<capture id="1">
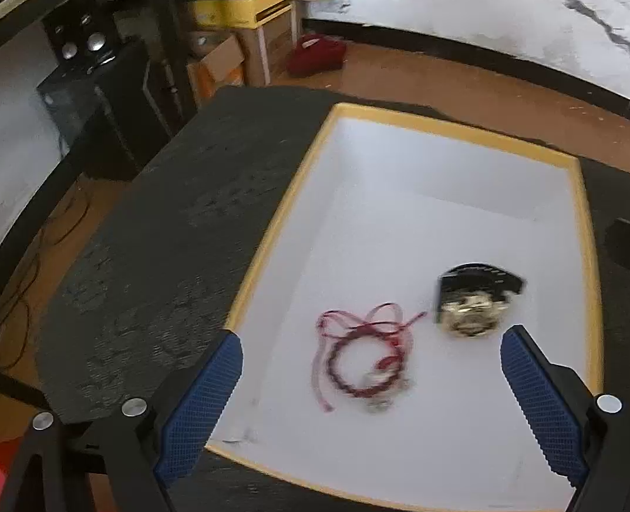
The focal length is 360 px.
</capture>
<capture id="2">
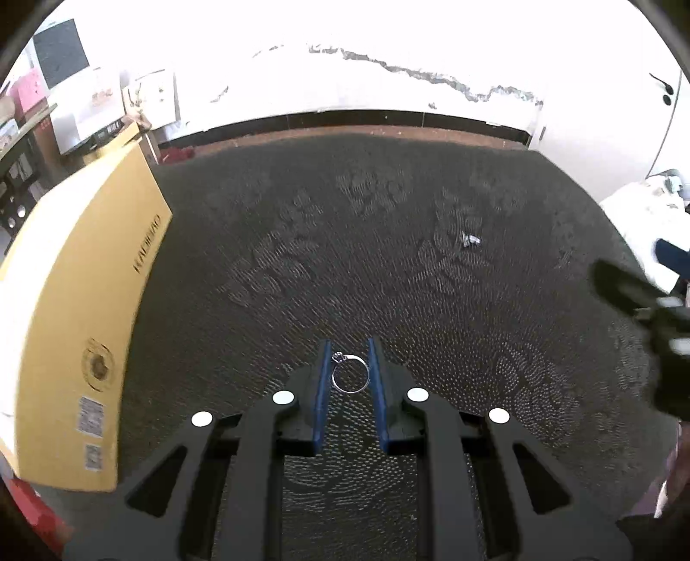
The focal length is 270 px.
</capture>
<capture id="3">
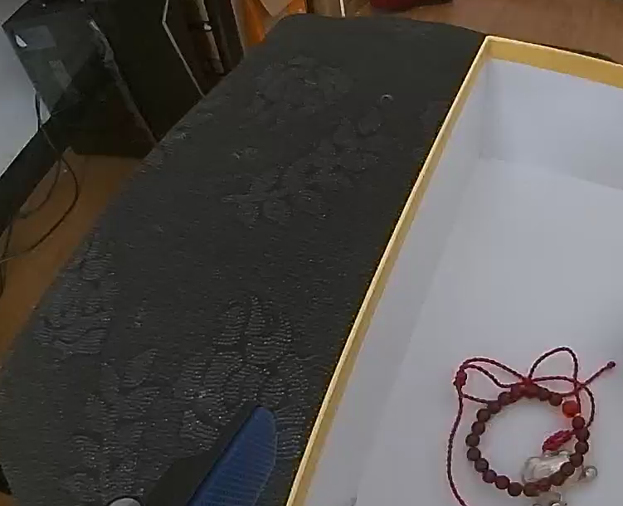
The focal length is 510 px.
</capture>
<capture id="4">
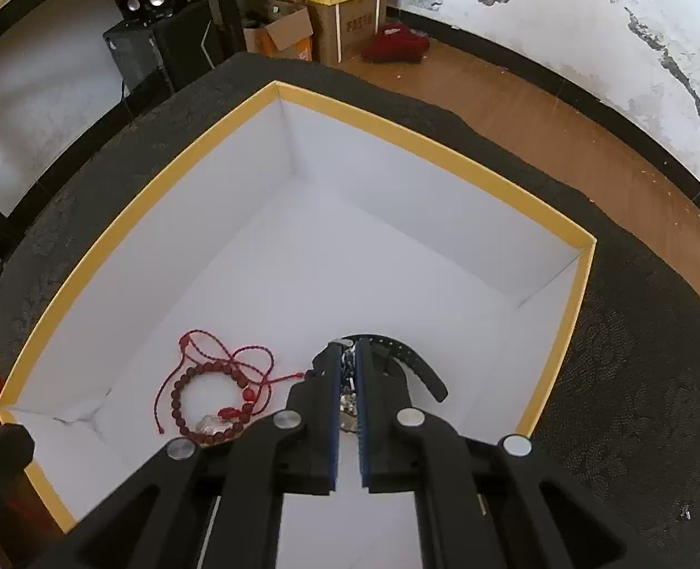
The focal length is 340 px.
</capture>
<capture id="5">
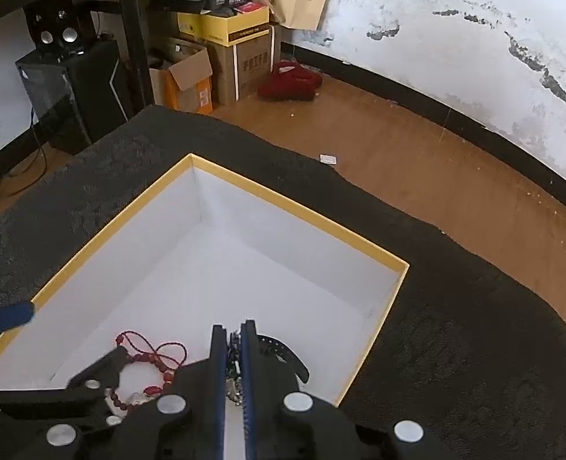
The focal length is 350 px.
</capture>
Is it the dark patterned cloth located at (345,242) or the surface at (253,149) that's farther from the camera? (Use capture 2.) From the camera's viewpoint, the farther of the dark patterned cloth located at (345,242) and the surface at (253,149) is the surface at (253,149).
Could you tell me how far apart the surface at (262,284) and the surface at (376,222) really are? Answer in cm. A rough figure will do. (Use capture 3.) The direct distance between the surface at (262,284) and the surface at (376,222) works out to 9 cm.
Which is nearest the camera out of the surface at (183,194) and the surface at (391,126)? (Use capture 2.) Between the surface at (183,194) and the surface at (391,126), the lens is nearest to the surface at (183,194).
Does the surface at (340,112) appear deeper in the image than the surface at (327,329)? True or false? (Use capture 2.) true
